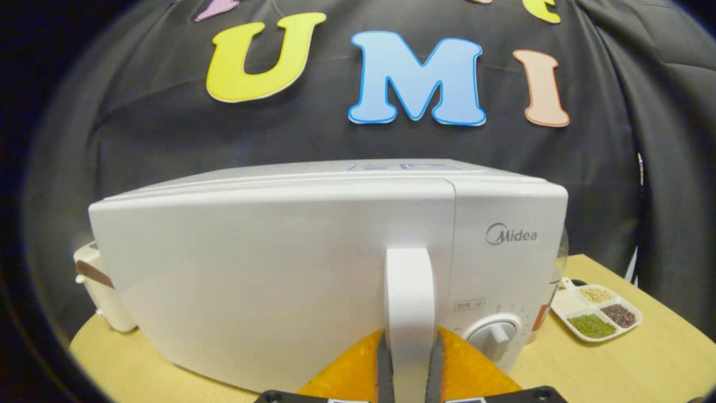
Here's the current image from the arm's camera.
Straight-line distance, the surface at (332, 197) to the door handle at (409, 301): 80 mm.
Depth comparison of the surface at (332, 197) and the door handle at (409, 301): the farther is the surface at (332, 197).
The scene depth at the surface at (371, 217) is 149 mm.
The extra depth of the surface at (505, 112) over the surface at (250, 209) is 428 mm.
From the viewpoint of this photo, the surface at (523, 380) is 190 mm away.
The front-to-back separation from the surface at (514, 321) back to the surface at (481, 129) is 458 mm.
